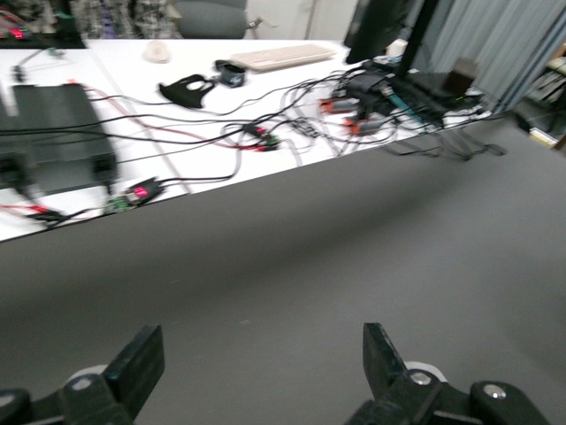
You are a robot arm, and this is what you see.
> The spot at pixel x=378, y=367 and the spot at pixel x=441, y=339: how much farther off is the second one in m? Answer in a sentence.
In this image, the spot at pixel x=441, y=339 is behind the spot at pixel x=378, y=367 by roughly 0.365 meters.
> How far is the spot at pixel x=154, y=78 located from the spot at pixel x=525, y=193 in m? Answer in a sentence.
The spot at pixel x=154, y=78 and the spot at pixel x=525, y=193 sit about 0.981 meters from each other.
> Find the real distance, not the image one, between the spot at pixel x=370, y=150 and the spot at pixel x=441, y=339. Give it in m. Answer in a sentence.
The straight-line distance between the spot at pixel x=370, y=150 and the spot at pixel x=441, y=339 is 0.480 meters.
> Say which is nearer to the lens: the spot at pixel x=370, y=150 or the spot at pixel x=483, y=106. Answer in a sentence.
Of the spot at pixel x=370, y=150 and the spot at pixel x=483, y=106, the one in front from the camera's view is the spot at pixel x=370, y=150.
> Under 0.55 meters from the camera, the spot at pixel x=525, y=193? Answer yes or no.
No
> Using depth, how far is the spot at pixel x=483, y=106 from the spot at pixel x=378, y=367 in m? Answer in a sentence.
As the crow flies, the spot at pixel x=483, y=106 to the spot at pixel x=378, y=367 is 1.323 meters.
